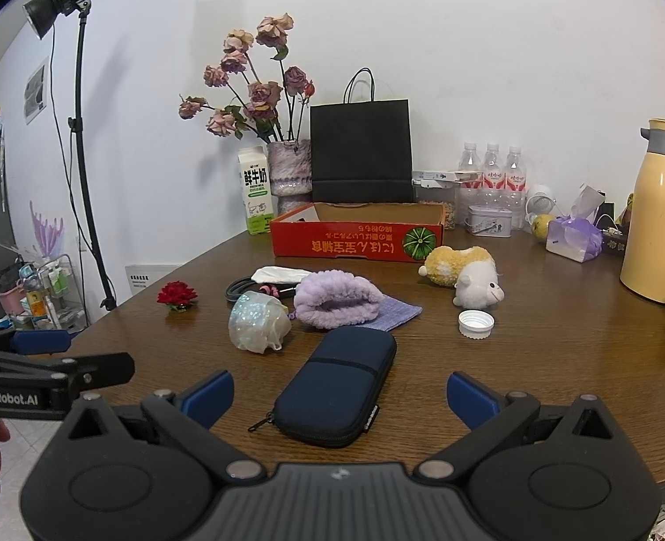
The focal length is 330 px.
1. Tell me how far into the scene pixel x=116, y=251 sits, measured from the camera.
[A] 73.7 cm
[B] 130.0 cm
B
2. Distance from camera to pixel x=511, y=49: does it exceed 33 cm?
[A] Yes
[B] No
A
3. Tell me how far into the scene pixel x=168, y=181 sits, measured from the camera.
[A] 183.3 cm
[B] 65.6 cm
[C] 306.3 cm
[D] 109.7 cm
D
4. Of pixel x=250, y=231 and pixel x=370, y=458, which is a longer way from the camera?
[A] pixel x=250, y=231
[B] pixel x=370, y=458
A
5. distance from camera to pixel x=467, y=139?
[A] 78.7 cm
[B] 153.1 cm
A
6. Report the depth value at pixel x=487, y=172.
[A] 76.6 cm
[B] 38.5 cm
A
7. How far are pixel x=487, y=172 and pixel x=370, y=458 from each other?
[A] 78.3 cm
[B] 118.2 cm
A
